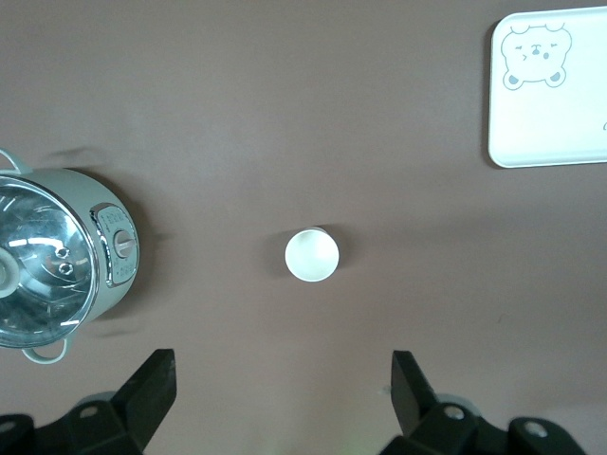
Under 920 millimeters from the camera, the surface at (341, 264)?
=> yes
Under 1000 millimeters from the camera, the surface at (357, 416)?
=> yes
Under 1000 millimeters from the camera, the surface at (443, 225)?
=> yes
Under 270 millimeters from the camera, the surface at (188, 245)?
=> no
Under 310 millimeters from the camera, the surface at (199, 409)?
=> no
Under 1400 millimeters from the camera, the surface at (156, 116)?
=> yes
